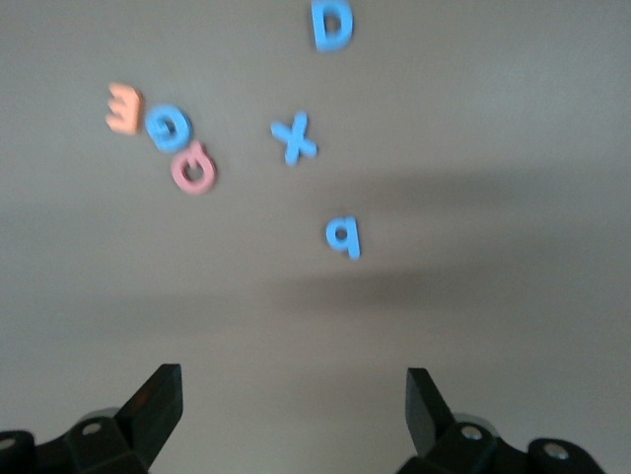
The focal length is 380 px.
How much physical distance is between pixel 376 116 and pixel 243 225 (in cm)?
13.8

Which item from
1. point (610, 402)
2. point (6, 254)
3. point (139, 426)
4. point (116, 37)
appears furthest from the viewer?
point (610, 402)

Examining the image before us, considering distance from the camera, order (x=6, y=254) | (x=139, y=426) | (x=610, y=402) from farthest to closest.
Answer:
1. (x=610, y=402)
2. (x=6, y=254)
3. (x=139, y=426)

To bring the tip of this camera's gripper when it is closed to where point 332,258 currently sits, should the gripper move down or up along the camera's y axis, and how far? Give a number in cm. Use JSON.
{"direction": "up", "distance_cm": 4.8}

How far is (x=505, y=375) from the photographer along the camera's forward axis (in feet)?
1.135

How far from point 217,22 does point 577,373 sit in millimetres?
425

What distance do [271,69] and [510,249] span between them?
0.241 m

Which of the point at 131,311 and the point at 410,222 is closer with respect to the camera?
the point at 410,222

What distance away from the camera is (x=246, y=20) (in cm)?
28.1

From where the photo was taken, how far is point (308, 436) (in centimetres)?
36.3

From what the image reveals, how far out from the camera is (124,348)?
0.343 meters

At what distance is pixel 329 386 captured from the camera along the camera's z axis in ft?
1.148

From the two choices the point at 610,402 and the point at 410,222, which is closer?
the point at 410,222

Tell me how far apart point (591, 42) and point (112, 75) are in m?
0.362

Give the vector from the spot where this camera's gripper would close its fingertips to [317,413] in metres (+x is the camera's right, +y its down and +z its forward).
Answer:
(0.010, 0.099, 0.192)

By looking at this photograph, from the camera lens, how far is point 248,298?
331 millimetres

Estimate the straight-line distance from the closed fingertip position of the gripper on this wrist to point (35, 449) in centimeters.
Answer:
9.1

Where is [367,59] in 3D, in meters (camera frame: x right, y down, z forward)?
(0.037, -0.137, 0.287)

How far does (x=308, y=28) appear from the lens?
0.282 meters

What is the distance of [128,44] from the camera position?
0.286m

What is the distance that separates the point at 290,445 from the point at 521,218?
29.4 centimetres

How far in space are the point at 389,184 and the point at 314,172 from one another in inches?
2.43

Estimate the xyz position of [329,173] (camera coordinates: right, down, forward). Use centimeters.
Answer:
(0.9, -5.4, 30.6)

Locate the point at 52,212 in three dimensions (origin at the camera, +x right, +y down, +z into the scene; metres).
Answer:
(-0.221, -0.024, 0.315)

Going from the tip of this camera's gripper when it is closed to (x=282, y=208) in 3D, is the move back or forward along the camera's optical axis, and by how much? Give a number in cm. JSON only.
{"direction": "forward", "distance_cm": 14.9}

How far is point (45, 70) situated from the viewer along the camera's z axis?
290mm
